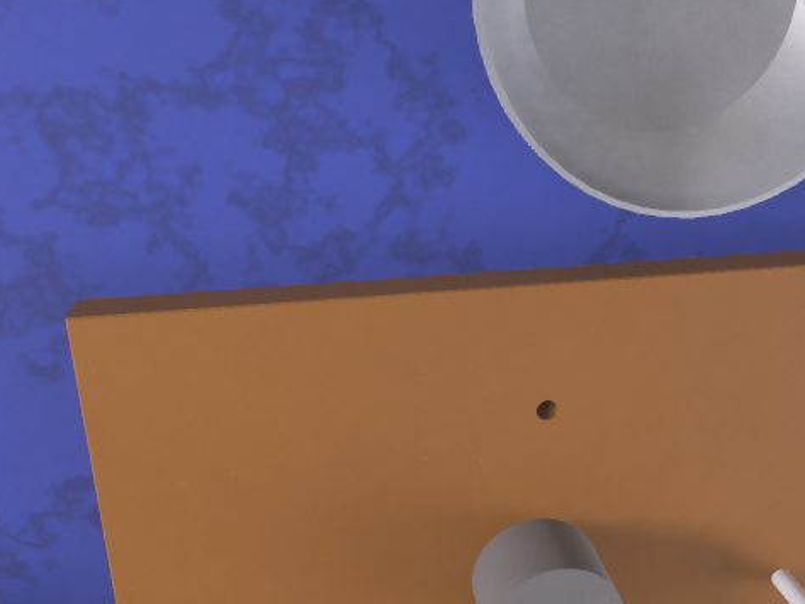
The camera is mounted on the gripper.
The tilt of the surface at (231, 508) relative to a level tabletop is 0°.
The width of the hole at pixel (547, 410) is 0.6 cm.
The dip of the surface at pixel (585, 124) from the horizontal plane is 38°.
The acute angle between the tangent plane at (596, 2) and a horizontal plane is 0°.
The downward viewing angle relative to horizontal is 71°.
